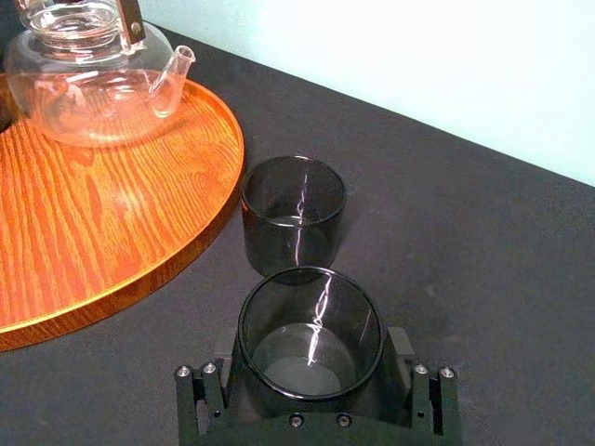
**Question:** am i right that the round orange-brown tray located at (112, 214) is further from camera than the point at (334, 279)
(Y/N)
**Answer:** Y.

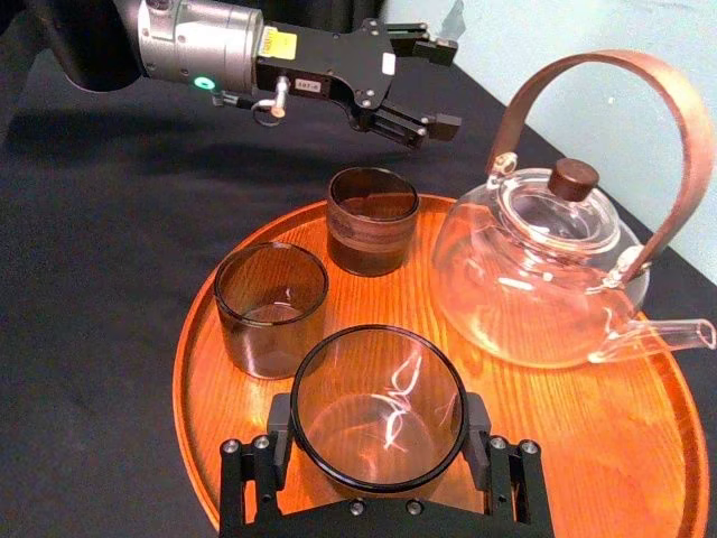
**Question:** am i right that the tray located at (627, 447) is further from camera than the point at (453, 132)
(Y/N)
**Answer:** N.

